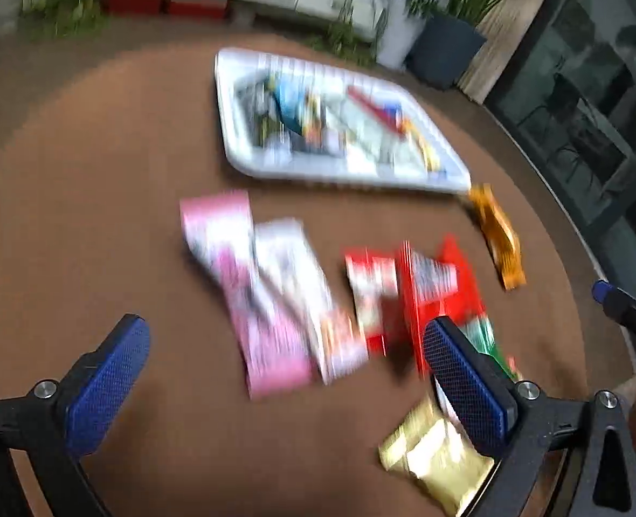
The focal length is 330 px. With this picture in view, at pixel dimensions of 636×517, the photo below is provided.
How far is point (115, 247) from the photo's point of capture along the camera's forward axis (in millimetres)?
211

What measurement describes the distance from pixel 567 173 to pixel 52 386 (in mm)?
2940

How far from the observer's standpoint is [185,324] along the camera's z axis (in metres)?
0.206

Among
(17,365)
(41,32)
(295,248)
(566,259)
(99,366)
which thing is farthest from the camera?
(566,259)

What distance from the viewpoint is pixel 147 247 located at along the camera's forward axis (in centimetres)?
22.3

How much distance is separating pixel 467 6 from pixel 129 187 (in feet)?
7.724

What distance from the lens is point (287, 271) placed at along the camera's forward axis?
23.5 centimetres

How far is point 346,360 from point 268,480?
9.5 centimetres

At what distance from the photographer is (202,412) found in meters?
0.181

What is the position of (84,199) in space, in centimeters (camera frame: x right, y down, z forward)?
(-18.7, -4.3, 21.8)

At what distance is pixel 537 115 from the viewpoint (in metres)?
2.154

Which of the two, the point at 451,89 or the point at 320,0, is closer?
the point at 320,0

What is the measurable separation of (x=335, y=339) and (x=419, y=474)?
0.119 m

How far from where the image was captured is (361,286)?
24.2 centimetres

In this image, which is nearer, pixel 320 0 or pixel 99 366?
pixel 99 366

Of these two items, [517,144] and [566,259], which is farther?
[517,144]

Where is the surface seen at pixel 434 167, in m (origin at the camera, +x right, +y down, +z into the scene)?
(0.137, -0.102, 0.363)

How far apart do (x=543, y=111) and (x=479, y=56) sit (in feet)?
2.369

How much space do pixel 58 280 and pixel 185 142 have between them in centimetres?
17.9

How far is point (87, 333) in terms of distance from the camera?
17.3cm

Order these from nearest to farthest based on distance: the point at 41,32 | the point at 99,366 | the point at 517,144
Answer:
the point at 99,366, the point at 41,32, the point at 517,144

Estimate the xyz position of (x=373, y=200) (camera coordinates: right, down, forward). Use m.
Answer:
(0.058, -0.059, 0.340)

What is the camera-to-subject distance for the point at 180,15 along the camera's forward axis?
4.606ft
